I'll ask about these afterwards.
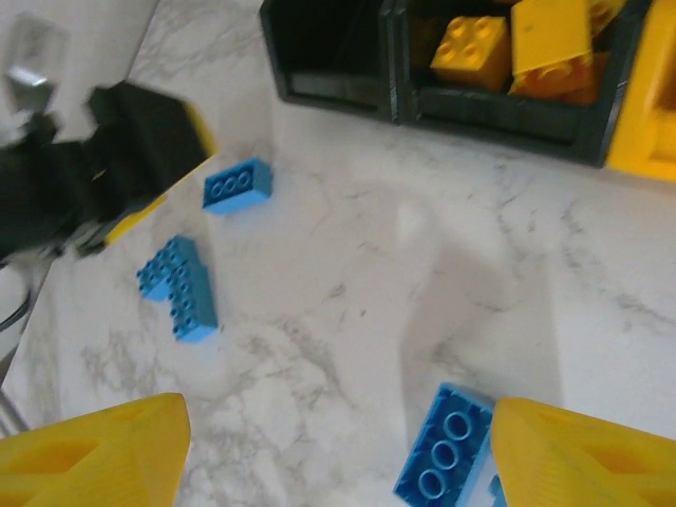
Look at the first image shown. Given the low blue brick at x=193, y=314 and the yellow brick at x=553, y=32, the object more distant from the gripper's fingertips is the low blue brick.
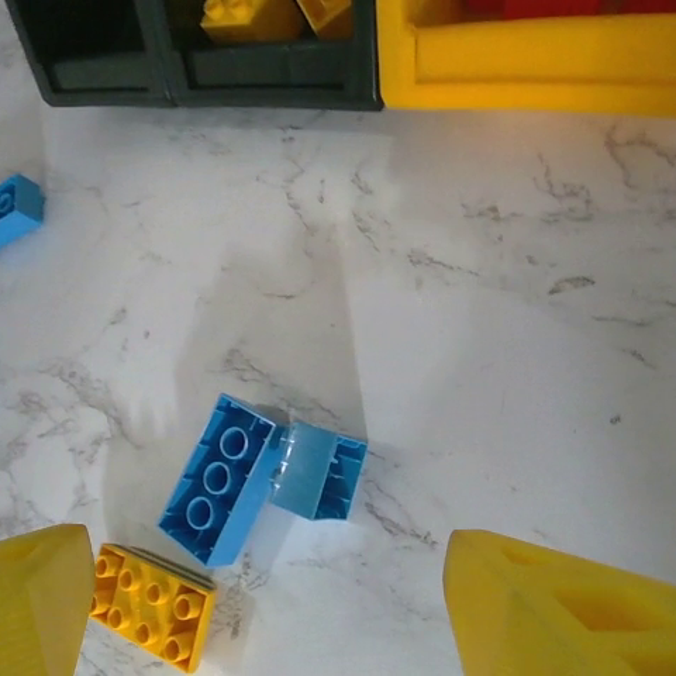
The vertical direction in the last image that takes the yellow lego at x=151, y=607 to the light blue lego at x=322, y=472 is up.
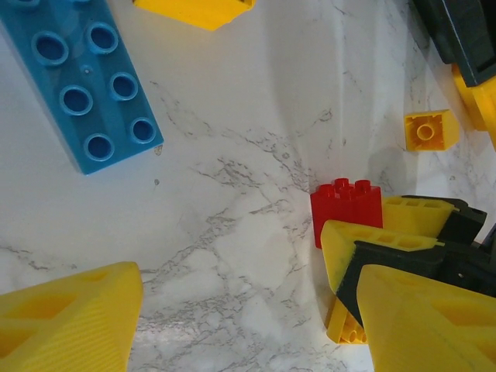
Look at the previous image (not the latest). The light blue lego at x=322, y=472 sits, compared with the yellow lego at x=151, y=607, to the right in the photo.
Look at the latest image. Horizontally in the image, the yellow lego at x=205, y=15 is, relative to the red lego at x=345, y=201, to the left.
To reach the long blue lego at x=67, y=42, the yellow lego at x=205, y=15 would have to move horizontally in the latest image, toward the left.
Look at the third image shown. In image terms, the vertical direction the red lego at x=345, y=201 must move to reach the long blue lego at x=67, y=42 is up.
